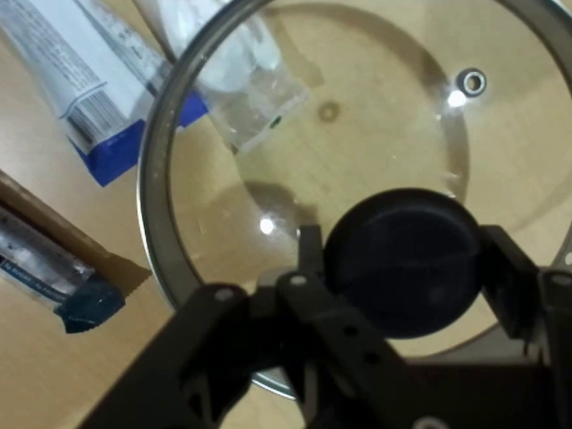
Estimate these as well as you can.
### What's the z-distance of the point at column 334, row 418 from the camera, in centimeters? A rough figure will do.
Approximately 8 cm.

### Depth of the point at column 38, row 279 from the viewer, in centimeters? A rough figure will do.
The depth is 27 cm.

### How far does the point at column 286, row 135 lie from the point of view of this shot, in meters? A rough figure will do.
The camera is 0.27 m from the point at column 286, row 135.

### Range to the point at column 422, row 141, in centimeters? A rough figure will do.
That's 28 cm.

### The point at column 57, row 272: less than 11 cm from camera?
No

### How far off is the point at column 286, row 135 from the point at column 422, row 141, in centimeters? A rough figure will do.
My estimate is 8 cm.

